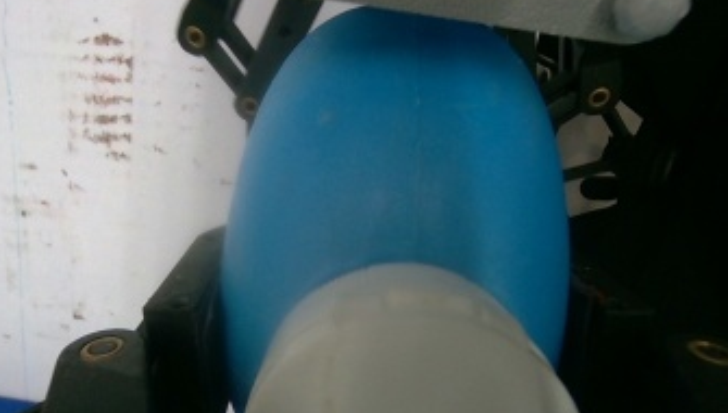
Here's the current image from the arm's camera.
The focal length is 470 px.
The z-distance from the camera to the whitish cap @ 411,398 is 0.05 m.
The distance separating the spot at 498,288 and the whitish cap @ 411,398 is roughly 0.03 m.
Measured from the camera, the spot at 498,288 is 0.07 m away.
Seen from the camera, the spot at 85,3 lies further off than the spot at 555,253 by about 0.19 m.
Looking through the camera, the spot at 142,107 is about 0.28 m away.
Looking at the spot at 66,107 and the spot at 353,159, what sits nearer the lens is the spot at 353,159.
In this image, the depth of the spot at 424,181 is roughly 0.07 m.
